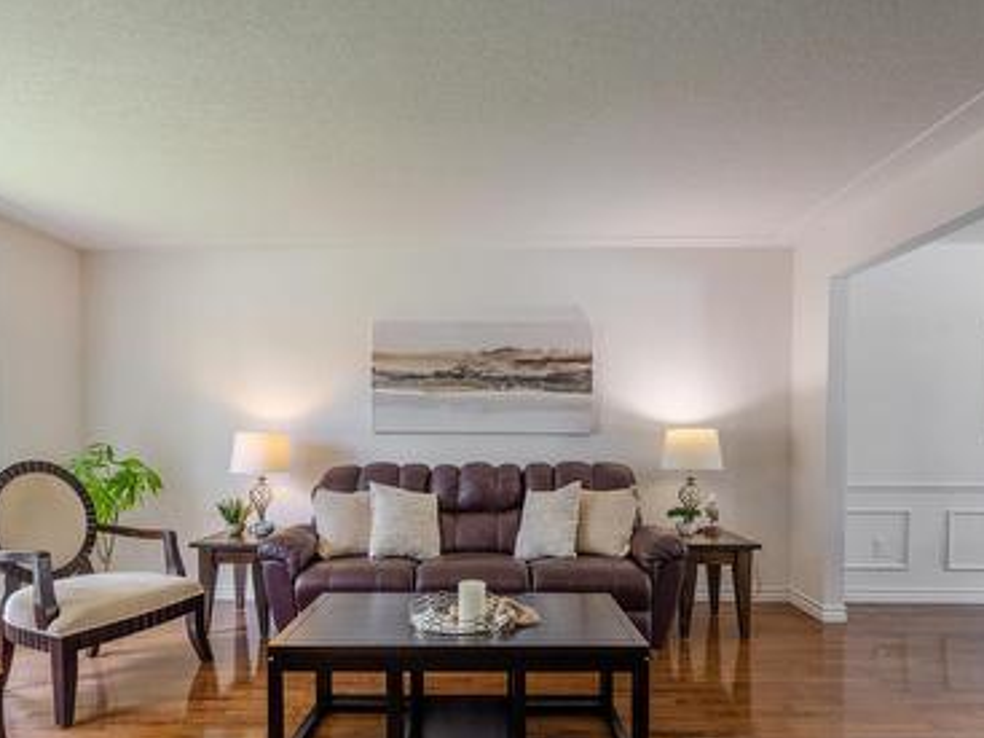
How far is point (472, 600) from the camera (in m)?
2.607
